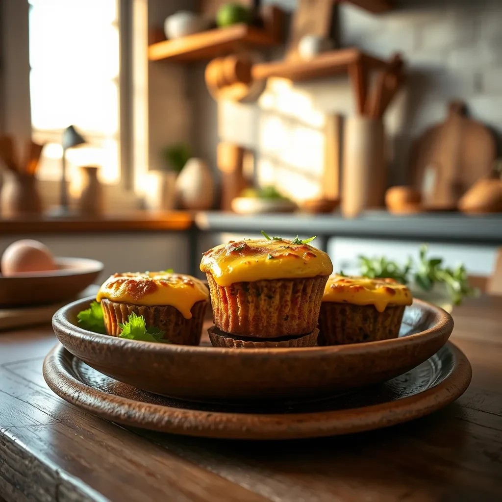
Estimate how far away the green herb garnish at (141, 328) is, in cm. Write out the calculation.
Edges: (118, 333), (168, 341)
True size ≈ 5.4 cm
Apparent size = √((168 - 118)² + (341 - 333)²) = 51 px
Focal length ≈ 550 px
Depth = focal length × true size / apparent size = 550 × 5.4 / 51 = 58.2 cm
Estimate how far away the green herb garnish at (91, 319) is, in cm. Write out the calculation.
Edges: (95, 300), (95, 332)
True size ≈ 4.0 cm
Apparent size = 332 - 300 = 32 px
Depth = focal length × true size / apparent size = 550 × 4.0 / 32 = 68.8 cm
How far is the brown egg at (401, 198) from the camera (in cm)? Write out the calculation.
Edges: (384, 200), (421, 200)
True size ≈ 16.2 cm
Apparent size = 421 - 384 = 37 px
Depth = focal length × true size / apparent size = 550 × 16.2 / 37 = 240.8 cm
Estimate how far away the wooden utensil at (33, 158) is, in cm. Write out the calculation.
Edges: (35, 142), (27, 175)
True size ≈ 16.6 cm
Apparent size = √((35 - 27)² + (175 - 142)²) = 34 px
Depth = focal length × true size / apparent size = 550 × 16.6 / 34 = 268.5 cm
